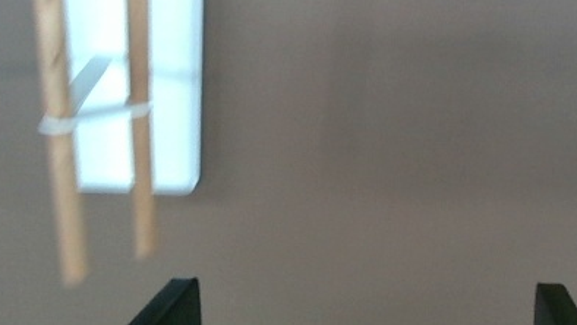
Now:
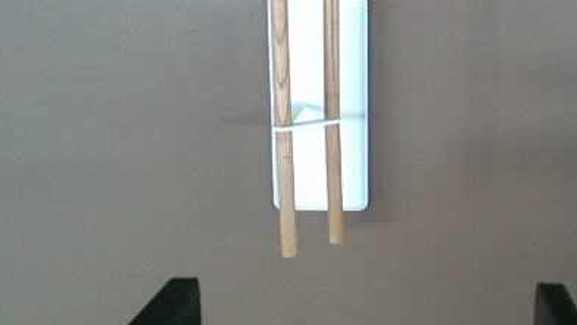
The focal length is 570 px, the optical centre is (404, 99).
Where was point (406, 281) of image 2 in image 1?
[245, 265]
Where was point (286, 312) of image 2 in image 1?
[93, 299]
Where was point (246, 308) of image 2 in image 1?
[39, 295]
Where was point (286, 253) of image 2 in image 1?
[72, 277]
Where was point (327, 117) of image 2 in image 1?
[132, 101]
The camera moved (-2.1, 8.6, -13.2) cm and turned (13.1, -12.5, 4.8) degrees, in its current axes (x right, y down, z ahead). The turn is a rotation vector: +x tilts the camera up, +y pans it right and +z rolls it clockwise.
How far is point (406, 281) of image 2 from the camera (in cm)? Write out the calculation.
Match in image 1: (245, 265)
Lens distortion: small
With the camera's turn undone = (245, 265) rotated by (-13.1, 12.5, -4.8) degrees = (385, 419)
Parallax in y = 419 - 281 = 138 px
Pixels from centre = 419 - 99 = 320 px
Depth = (focal length * move down - pixels from centre * move ahead) / parallax = (570 * 8.6 - 320 * (-13.2)) / 138 = (4902 - (-4224)) / 138 = 9126 / 138 = 66.1 cm
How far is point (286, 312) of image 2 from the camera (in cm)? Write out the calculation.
Match in image 1: (93, 299)
Lens distortion: small
With the camera's turn undone = (93, 299) rotated by (-13.1, 12.5, -4.8) degrees = (237, 456)
Parallax in y = 456 - 312 = 144 px
Pixels from centre = 456 - 99 = 357 px
Depth = (focal length * move down - pixels from centre * move ahead) / parallax = (570 * 8.6 - 357 * (-13.2)) / 144 = (4902 - (-4712.4)) / 144 = 9614.4 / 144 = 66.8 cm
